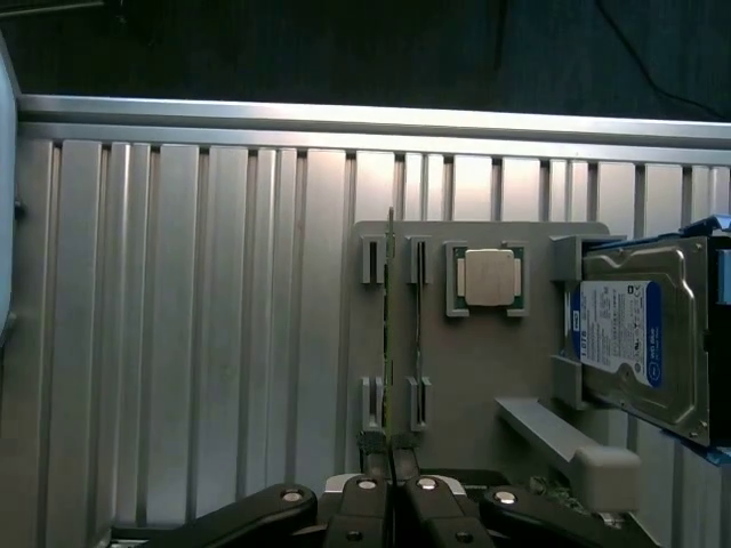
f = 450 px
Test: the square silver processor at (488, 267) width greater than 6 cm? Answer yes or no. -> No.
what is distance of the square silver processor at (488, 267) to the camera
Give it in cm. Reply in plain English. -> I'd say 34.4 cm.
